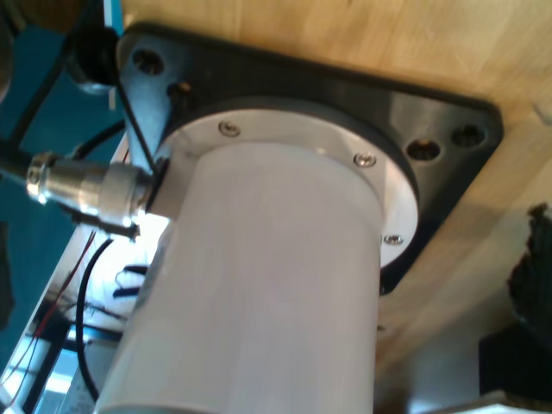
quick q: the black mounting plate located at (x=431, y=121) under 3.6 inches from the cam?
nope
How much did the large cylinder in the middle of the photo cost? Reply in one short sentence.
The photo can't tell me what the cylinder cost.
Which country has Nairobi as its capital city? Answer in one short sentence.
Nairobi is the capital of Kenya.
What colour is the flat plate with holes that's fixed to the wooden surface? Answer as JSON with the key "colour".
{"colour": "black"}
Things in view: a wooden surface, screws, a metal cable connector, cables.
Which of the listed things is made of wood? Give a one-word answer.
Surface
